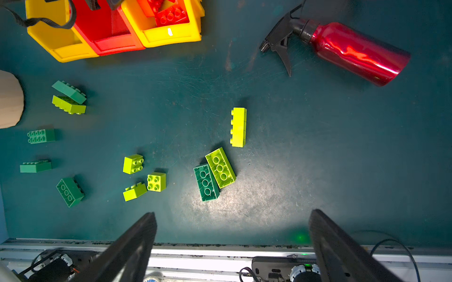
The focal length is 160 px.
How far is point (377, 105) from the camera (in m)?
0.249
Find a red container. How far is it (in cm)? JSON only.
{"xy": [102, 25], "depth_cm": 33.7}
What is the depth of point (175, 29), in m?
0.281
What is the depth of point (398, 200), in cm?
24.7
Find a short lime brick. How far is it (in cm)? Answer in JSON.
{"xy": [217, 159], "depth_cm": 30.4}
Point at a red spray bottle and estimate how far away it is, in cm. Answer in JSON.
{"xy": [372, 59], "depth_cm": 21.3}
